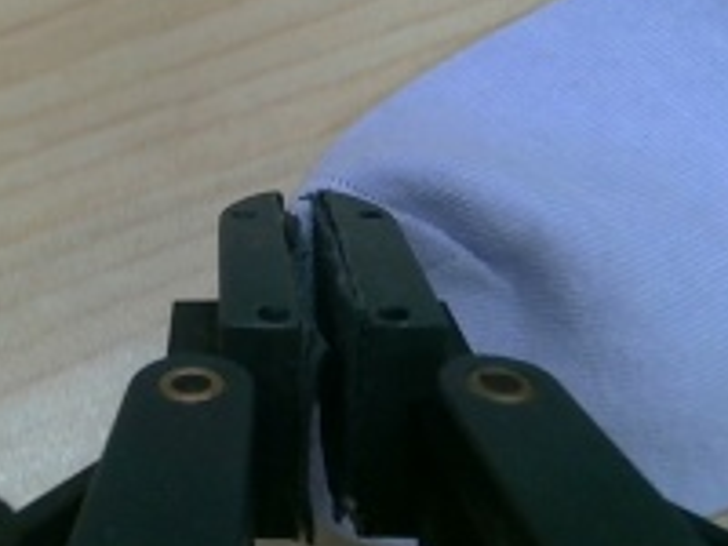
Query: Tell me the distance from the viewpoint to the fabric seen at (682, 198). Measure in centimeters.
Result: 12 centimeters
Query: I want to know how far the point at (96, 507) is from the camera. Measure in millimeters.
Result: 55 millimeters
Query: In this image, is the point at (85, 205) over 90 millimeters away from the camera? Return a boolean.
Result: true
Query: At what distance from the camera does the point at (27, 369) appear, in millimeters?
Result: 115 millimeters
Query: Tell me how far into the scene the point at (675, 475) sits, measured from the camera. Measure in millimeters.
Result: 105 millimeters
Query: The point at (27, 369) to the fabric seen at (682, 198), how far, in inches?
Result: 4 inches
